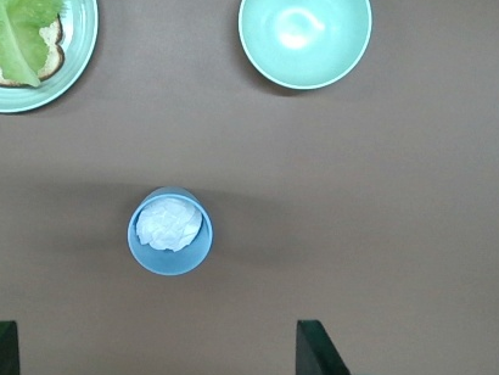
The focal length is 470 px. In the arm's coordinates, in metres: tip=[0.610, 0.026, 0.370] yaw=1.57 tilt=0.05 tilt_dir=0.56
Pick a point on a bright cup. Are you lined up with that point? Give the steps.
Bright cup: at (180, 262)
Where the gripper would land: (170, 163)
Gap right in the picture ≈ 0.008 m
Gap up in the picture ≈ -0.089 m
Picture right, in the arm's axes = (cos(yaw), sin(yaw)) = (cos(1.57), sin(1.57)) = (0.001, 1.000)
Picture up, in the arm's axes = (-sin(yaw), cos(yaw)) = (-1.000, 0.001)
Move = gap right × picture right + gap up × picture up = 0.008 × (0.001, 1.000) + (-0.089) × (-1.000, 0.001) = (0.089, 0.008) m
Goal = tip + move = (0.610, 0.026) + (0.089, 0.008) = (0.699, 0.034) m
Distance to move = √(0.089² + 0.008²) = 0.089 m
Lined up (within 0.02 m)? 0.089 ≥ 0.02, so no
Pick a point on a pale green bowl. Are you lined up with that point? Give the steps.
Pale green bowl: at (304, 10)
Where the gripper would land: (170, 163)
Gap right in the picture ≈ 0.150 m
Gap up in the picture ≈ 0.166 m
Picture right, in the arm's axes = (cos(yaw), sin(yaw)) = (cos(1.57), sin(1.57)) = (0.001, 1.000)
Picture up, in the arm's axes = (-sin(yaw), cos(yaw)) = (-1.000, 0.001)
Move = gap right × picture right + gap up × picture up = 0.150 × (0.001, 1.000) + 0.166 × (-1.000, 0.001) = (-0.166, 0.150) m
Goal = tip + move = (0.610, 0.026) + (-0.166, 0.150) = (0.444, 0.176) m
Distance to move = √((-0.166)² + 0.150²) = 0.224 m
Lined up (within 0.02 m)? 0.224 ≥ 0.02, so no
